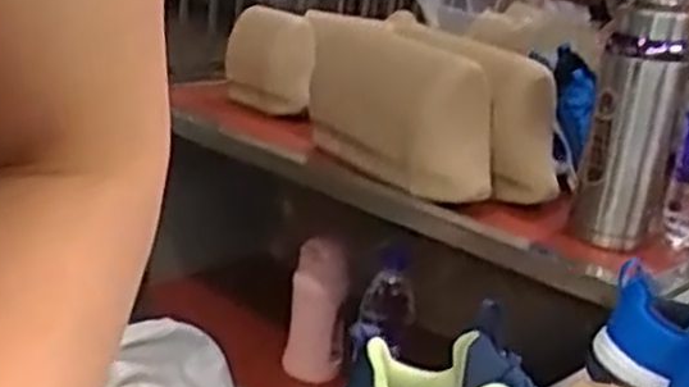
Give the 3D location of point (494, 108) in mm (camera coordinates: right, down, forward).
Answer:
(154, -87, 1002)

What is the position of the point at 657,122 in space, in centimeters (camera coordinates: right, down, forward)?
(28.8, -6.5, 90.5)

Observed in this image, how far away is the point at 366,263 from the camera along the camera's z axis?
124.1 cm

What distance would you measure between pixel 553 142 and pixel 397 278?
0.742ft

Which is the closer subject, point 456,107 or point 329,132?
point 456,107

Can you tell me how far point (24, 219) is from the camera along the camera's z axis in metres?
0.290

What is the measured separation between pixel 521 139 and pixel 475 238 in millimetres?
126

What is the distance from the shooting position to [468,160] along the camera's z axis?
0.988 meters

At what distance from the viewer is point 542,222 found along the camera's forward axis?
0.976m

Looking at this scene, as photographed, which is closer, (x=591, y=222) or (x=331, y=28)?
(x=591, y=222)

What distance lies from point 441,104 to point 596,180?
7.16 inches

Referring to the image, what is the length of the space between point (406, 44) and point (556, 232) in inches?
11.70

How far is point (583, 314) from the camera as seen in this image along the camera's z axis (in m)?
1.005

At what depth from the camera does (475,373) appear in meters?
0.516

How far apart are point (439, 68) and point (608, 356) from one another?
455mm

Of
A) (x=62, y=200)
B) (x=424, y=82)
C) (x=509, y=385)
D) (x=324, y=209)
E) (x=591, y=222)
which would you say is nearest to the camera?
(x=62, y=200)

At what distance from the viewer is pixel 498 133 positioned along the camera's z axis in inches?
39.27

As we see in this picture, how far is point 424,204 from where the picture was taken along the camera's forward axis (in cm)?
101.6

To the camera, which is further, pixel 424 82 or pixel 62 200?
pixel 424 82

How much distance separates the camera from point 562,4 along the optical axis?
1540mm

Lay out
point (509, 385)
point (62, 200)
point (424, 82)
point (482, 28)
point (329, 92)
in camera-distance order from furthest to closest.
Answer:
point (482, 28) > point (329, 92) > point (424, 82) > point (509, 385) > point (62, 200)

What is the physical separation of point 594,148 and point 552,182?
0.105 metres

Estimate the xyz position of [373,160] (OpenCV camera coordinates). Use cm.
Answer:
(3.1, -3.5, 106.0)
